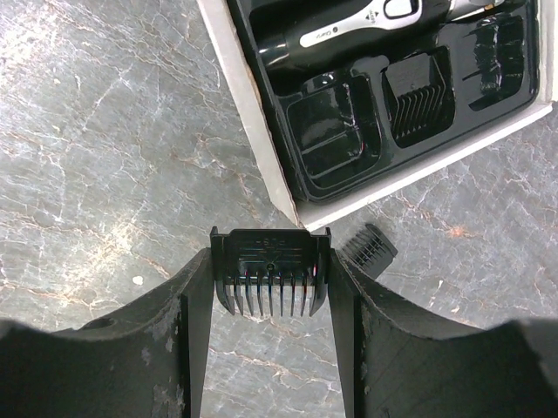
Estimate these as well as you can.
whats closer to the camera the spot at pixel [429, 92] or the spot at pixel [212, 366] the spot at pixel [429, 92]
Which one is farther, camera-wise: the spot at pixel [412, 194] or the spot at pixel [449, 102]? the spot at pixel [412, 194]
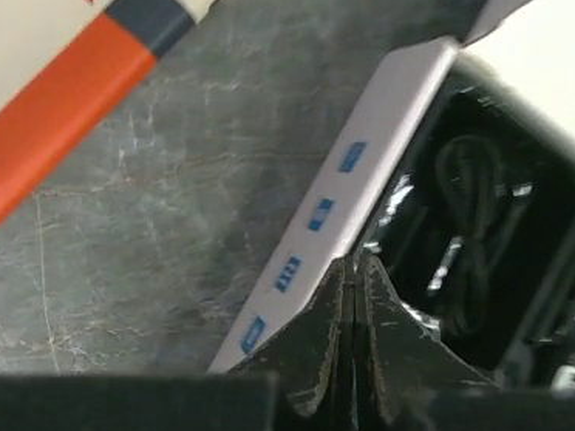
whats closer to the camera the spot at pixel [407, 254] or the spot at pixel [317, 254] the spot at pixel [317, 254]
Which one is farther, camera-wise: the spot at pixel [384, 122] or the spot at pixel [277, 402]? the spot at pixel [384, 122]
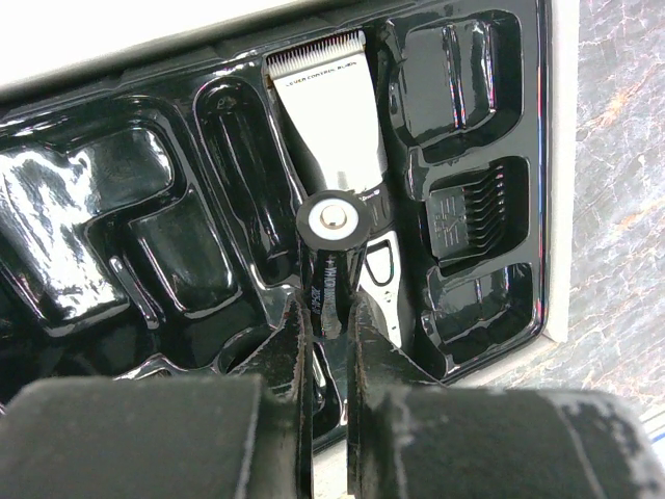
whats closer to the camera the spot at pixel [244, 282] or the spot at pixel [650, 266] the spot at pixel [244, 282]
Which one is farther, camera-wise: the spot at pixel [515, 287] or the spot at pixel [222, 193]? the spot at pixel [515, 287]
